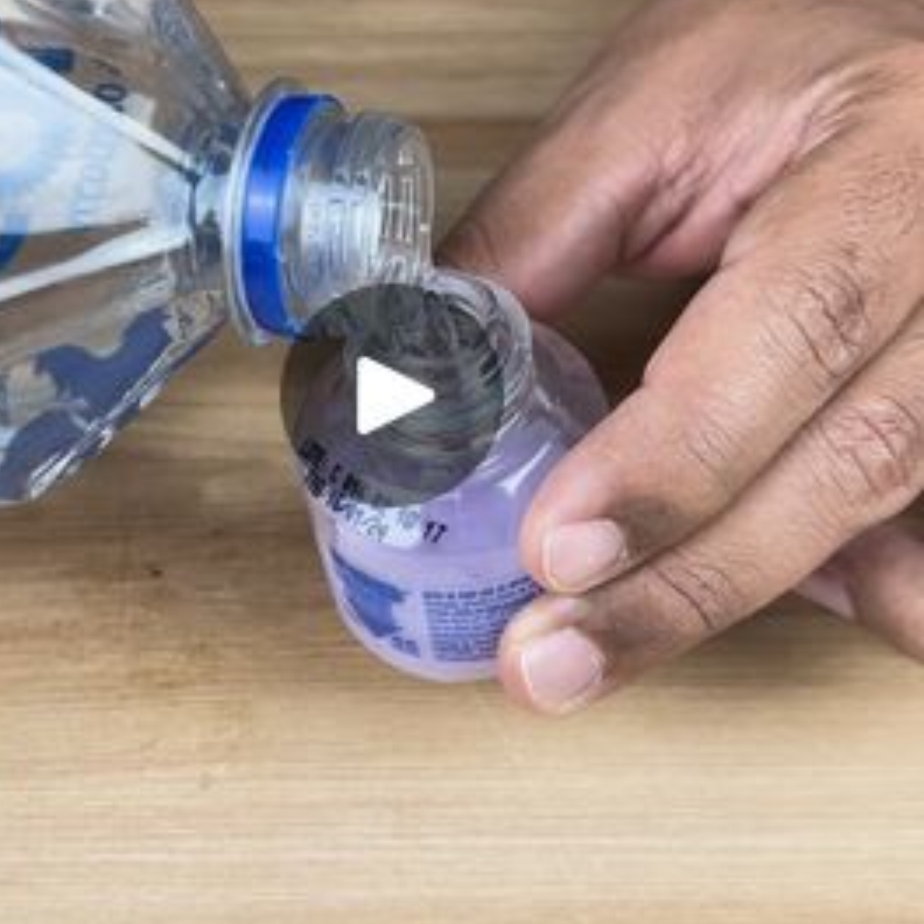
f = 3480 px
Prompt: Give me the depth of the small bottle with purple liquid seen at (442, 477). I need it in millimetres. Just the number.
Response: 478

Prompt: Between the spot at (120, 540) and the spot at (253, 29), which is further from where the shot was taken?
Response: spot at (253, 29)

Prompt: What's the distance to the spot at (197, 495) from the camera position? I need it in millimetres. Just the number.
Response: 534

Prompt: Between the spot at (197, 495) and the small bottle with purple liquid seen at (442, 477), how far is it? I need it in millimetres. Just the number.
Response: 67

